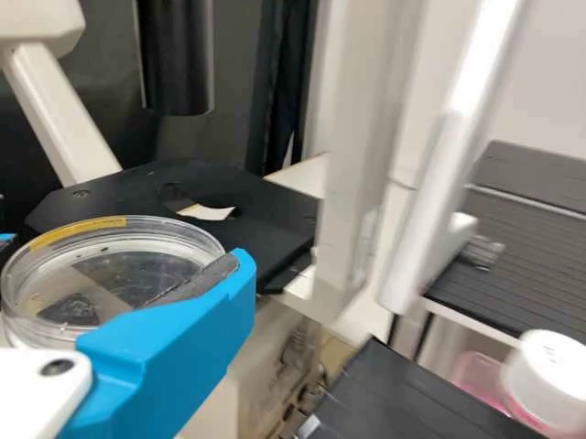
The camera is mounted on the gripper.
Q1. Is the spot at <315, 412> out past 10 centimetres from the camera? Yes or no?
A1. Yes

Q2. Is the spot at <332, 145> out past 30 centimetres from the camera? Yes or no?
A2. No

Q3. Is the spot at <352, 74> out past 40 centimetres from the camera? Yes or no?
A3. No

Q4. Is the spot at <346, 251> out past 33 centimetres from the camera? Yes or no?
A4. No

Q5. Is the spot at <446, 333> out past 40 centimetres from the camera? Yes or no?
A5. No

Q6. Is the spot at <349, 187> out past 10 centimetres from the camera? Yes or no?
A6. Yes

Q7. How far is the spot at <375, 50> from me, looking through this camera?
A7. 19.1 centimetres

